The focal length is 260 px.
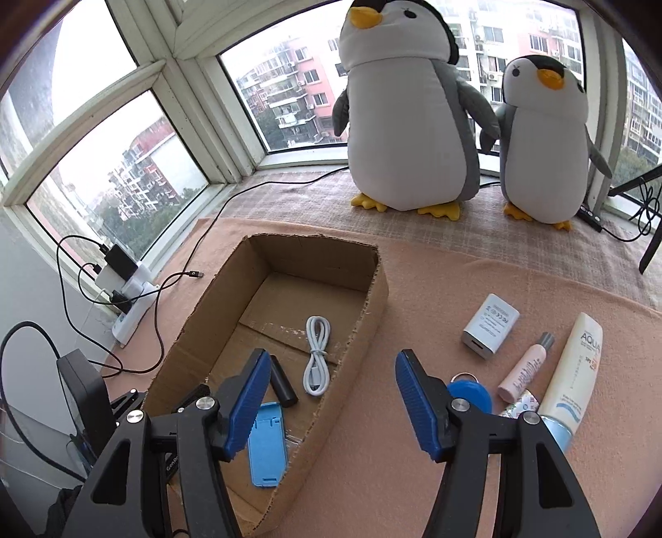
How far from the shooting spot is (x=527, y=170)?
0.204 m

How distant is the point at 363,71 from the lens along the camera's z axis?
0.200 metres

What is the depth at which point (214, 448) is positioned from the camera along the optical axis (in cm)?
5.7

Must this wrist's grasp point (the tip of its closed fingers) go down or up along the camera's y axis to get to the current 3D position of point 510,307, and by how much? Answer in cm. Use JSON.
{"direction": "up", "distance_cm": 1.9}

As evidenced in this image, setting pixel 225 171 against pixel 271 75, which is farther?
pixel 225 171

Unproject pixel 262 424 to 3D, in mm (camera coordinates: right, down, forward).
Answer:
(-63, 122, 199)

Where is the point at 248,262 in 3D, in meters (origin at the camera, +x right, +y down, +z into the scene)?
(-0.098, -0.029, 0.286)

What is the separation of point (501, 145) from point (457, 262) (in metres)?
0.162

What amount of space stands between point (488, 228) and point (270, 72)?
47.1 cm

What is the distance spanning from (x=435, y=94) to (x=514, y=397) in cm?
28.7

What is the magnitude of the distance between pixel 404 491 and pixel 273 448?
0.114 m

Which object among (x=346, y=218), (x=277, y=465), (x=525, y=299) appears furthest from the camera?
(x=346, y=218)

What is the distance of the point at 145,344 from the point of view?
33.0 centimetres

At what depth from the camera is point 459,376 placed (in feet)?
0.615

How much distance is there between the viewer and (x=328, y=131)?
437mm

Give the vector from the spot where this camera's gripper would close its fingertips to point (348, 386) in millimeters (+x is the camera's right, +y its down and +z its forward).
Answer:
(12, 41, 61)

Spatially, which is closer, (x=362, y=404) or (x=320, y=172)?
(x=362, y=404)

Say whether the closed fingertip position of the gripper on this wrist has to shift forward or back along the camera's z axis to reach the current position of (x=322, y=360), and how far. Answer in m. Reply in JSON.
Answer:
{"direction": "forward", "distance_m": 0.083}

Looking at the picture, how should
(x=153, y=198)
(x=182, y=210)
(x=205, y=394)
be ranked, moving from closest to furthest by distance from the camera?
(x=205, y=394)
(x=153, y=198)
(x=182, y=210)

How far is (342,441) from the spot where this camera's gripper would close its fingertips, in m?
0.107

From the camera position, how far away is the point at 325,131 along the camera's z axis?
439 mm

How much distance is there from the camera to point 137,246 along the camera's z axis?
16.94 inches

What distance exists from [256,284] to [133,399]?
0.676 feet

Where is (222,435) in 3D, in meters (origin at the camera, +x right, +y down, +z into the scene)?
(-0.033, 0.044, 0.062)

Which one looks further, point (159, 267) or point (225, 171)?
point (225, 171)

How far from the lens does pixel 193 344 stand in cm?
23.9

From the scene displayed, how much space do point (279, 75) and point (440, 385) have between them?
53.6 cm
